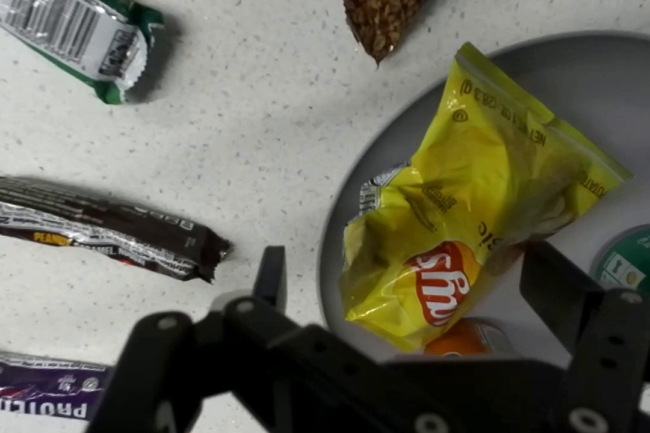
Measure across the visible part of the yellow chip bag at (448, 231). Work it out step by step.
True size ≈ 12.8 cm
Opposite edges: (369, 329), (548, 110)
Size in the image = √((548 - 369)² + (329 - 110)²) = 283 px
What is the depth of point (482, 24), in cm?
21.5
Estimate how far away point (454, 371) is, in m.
0.094
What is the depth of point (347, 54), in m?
0.219
